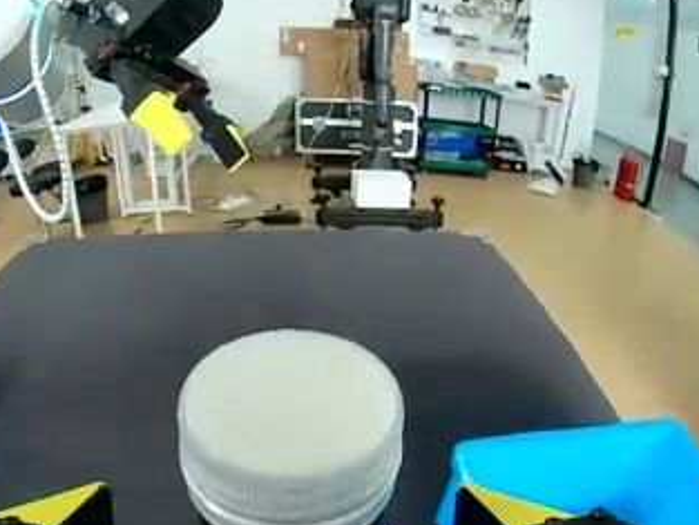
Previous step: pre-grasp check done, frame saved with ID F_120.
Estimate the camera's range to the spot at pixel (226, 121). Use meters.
0.39

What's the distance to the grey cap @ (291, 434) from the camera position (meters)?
0.07

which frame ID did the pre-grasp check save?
F_120

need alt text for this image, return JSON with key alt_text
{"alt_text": "Gripper camera view of a round lid on a dark table in a robotics workspace"}

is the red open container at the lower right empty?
The open container at the lower right is blue, not red, and only part of its inside is in view.

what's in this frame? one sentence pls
A wrist-camera view of a dark tabletop with a ridged, white-topped lid in front, part of a container at the right, and robot arms and lab benches in the background.

